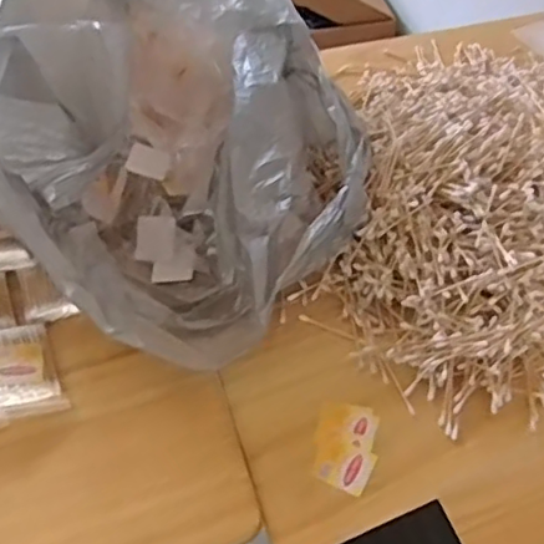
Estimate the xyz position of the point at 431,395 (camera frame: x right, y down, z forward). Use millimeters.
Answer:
(139, 107, 624)

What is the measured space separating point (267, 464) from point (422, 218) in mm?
268

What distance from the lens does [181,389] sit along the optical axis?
2.116 feet

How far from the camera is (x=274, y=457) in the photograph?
0.602 m

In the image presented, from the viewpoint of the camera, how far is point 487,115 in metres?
0.741

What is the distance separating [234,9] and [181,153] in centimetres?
16.0

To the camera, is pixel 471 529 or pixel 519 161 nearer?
pixel 471 529

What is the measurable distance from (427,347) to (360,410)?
80 mm

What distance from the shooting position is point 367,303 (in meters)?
0.682

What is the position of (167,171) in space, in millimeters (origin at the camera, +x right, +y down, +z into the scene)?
(-102, -101, 750)

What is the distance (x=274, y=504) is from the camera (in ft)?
1.896

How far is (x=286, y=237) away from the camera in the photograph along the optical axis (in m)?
0.665

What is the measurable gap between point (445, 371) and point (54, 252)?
1.137 ft

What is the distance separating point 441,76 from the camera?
83.1cm

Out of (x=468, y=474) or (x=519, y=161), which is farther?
(x=519, y=161)

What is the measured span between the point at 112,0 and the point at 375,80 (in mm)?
316

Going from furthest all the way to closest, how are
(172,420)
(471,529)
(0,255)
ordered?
(0,255)
(172,420)
(471,529)

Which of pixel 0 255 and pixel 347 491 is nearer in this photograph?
pixel 347 491

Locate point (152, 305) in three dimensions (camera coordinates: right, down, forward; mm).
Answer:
(-102, 29, 659)

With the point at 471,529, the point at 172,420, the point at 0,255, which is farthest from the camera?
the point at 0,255

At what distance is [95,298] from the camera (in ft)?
2.068

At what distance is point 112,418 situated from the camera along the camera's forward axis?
623 millimetres

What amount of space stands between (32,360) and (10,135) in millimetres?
188
